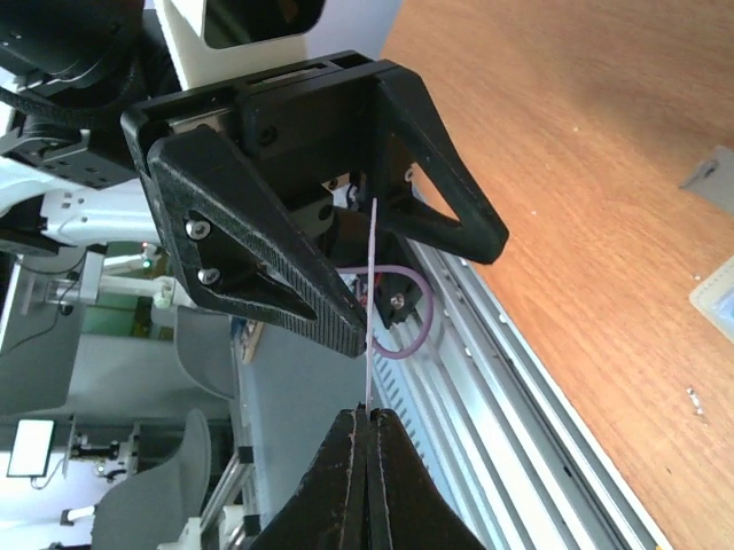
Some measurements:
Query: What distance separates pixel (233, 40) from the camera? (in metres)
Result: ~0.140 m.
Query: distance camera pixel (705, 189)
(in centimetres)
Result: ~22.5 cm.
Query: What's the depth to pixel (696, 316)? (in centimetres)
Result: ~21.9 cm.
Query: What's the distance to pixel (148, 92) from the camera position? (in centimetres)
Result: ~19.6 cm.
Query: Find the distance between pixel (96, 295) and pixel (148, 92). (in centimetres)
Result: ~76.9 cm.
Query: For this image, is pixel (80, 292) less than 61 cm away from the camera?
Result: No.
